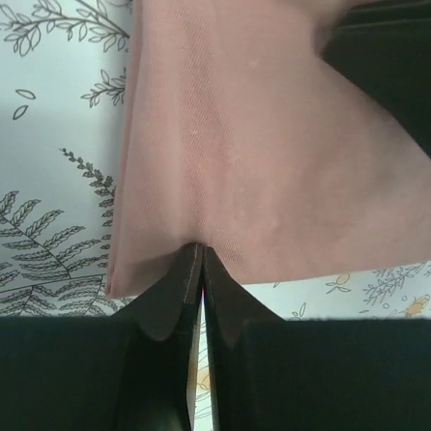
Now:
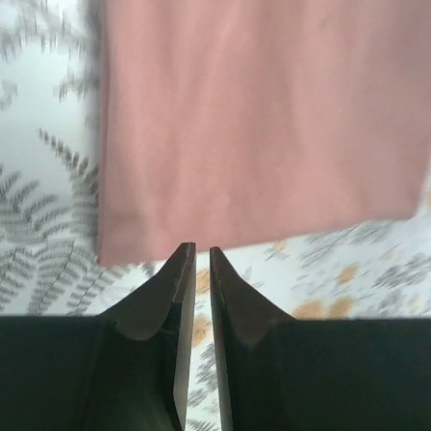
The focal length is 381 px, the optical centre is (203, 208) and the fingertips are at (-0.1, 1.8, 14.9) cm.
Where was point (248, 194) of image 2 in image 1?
[302, 218]
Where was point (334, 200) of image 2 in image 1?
[410, 230]
